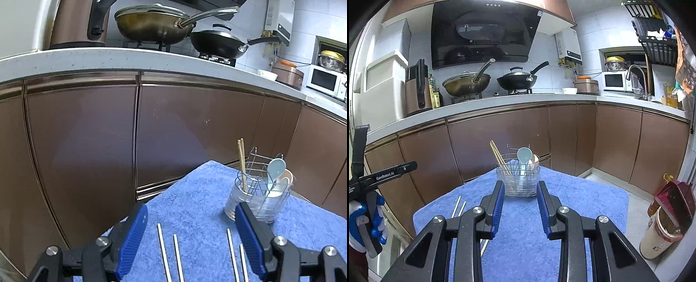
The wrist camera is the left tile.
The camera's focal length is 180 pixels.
### Next, the distance between the surface at (x=169, y=205) and the white counter at (x=134, y=58). (in cm)
34.7 centimetres.

### How far from the camera would you say the blue towel at (x=203, y=195) is, in cm?
47.1 centimetres.

### Checking: how far is the pale blue spoon at (x=275, y=169) from my camera right now, in cm?
36.8 centimetres.

### Tell me the distance between the camera and the white counter at (x=134, y=58). (in cm)
35.7 centimetres.

### Farther one, the surface at (x=249, y=75) or the surface at (x=169, y=205)?
The surface at (x=249, y=75).

